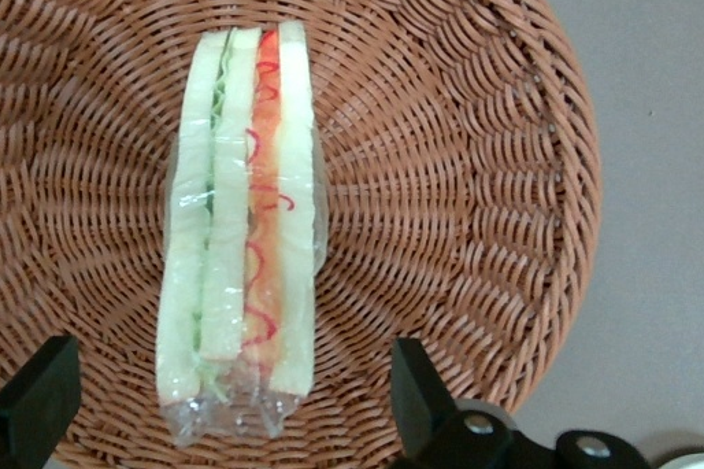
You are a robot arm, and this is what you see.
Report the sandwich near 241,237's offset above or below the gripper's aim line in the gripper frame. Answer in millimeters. 30mm up.
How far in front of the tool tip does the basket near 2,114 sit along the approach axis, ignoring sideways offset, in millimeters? 90mm.
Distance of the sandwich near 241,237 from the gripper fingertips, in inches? 1.3in.
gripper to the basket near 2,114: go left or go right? Left.
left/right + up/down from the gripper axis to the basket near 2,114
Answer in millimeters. 113mm left; 66mm up.
